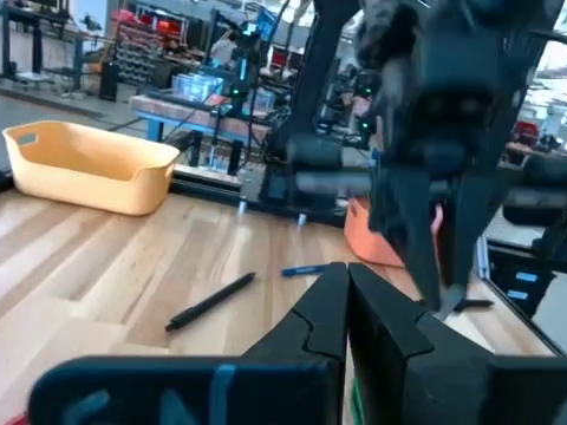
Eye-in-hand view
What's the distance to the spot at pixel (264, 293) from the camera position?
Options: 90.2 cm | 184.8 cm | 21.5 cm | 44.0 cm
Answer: 44.0 cm
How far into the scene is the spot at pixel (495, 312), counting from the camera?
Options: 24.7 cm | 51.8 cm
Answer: 51.8 cm
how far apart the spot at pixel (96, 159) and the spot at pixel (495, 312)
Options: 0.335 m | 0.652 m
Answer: 0.652 m
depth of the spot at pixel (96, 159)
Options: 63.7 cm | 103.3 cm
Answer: 63.7 cm
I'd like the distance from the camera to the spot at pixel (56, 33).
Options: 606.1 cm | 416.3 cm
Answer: 416.3 cm
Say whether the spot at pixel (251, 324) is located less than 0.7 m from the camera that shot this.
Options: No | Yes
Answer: Yes
